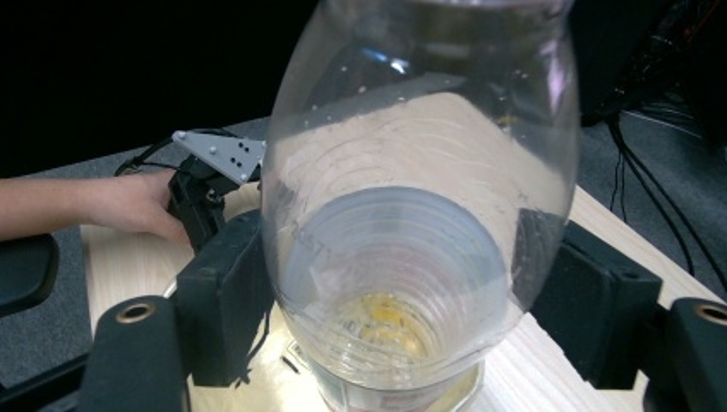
> What's the depth to the surface at (599, 117) in m? Use a full sentence.
Judging by eye, the surface at (599, 117) is 1.614 m from the camera.
> Give the depth of the surface at (695, 333) relative to the camera. I need it in m. Use a full sentence.
The picture puts the surface at (695, 333) at a depth of 0.058 m.
> Who's closer to the camera, the surface at (619, 162) or the surface at (218, 133)? Use a full sentence.
Out of the surface at (619, 162) and the surface at (218, 133), closest to the camera is the surface at (218, 133).
